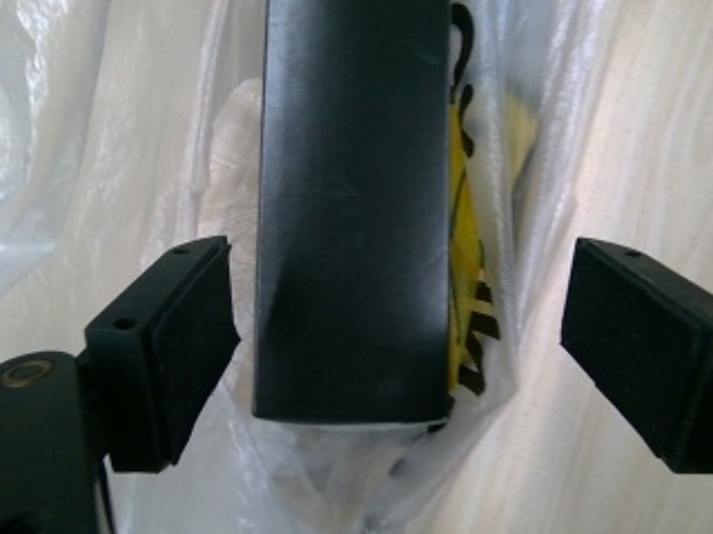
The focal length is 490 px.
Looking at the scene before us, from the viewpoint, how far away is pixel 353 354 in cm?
11.9

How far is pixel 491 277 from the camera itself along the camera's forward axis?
14.7 cm

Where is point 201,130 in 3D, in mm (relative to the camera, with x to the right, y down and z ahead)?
(-57, -50, 178)

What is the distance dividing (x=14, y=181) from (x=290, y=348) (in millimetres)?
134

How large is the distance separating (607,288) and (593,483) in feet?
0.37

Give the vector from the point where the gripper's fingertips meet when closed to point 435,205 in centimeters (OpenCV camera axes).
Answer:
(0.8, -1.7, 1.0)

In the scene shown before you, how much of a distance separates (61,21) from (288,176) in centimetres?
13.0

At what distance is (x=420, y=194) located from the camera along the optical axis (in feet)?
0.40

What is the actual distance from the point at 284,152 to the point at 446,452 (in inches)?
4.45

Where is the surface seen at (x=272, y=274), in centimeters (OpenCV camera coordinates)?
(-2.1, 0.2, 12.0)

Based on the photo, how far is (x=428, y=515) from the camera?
0.554 feet

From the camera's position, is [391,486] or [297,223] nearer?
[297,223]

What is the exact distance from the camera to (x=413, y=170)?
0.12m

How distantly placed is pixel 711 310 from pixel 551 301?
0.340 ft

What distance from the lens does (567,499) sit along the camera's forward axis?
0.552ft

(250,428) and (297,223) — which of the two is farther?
(250,428)

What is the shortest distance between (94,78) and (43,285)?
0.257ft

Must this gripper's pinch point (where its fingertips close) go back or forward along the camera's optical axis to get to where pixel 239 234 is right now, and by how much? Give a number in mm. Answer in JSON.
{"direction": "forward", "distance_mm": 62}

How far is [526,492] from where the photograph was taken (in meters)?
0.17

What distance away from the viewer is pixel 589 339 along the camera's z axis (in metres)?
0.10

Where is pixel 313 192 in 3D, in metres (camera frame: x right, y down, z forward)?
(-0.011, -0.019, 0.121)

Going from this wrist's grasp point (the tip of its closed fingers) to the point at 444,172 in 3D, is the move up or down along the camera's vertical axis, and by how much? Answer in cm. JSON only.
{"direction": "up", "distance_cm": 2.6}

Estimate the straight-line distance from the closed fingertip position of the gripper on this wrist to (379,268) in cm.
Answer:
1.1

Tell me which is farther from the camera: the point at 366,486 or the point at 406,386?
the point at 366,486

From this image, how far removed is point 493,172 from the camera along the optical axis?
0.474ft
